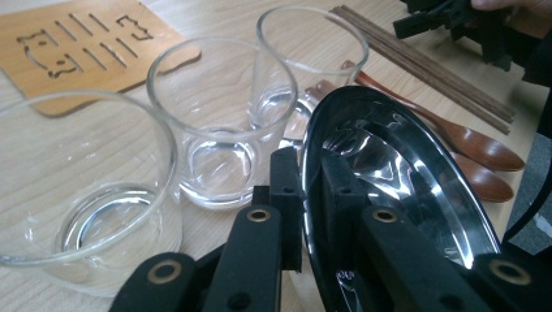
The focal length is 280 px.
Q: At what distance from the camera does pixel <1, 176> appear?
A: ~11.7 cm.
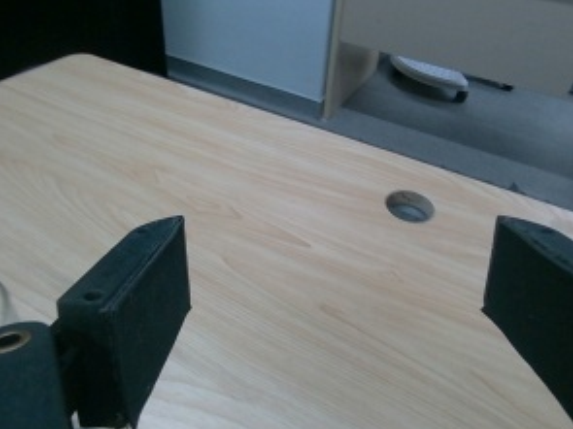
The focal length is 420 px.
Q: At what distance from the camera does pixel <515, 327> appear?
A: ~8.6 cm.
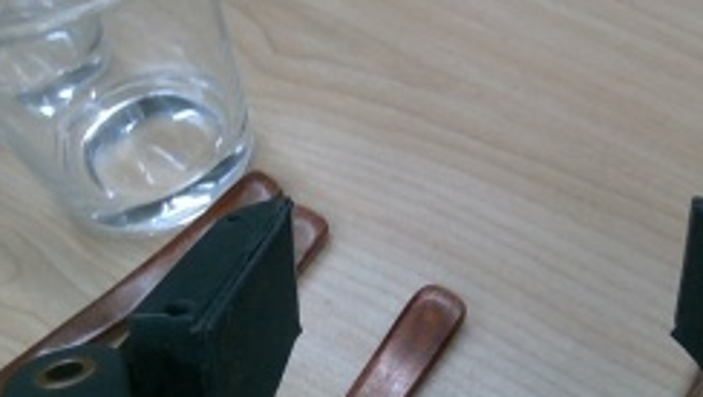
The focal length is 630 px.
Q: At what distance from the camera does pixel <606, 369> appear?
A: ~16.2 cm.
